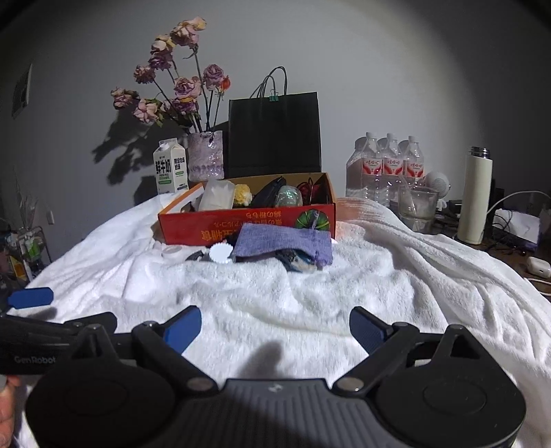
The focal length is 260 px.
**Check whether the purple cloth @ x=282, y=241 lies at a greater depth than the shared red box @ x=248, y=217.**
Nope.

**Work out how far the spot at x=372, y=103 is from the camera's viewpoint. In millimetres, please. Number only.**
631

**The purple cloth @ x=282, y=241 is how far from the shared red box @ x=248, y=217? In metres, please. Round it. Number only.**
0.10

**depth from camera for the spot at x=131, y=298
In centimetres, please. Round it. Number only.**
29

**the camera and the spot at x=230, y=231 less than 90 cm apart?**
Yep.

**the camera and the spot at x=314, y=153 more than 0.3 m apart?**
Yep.

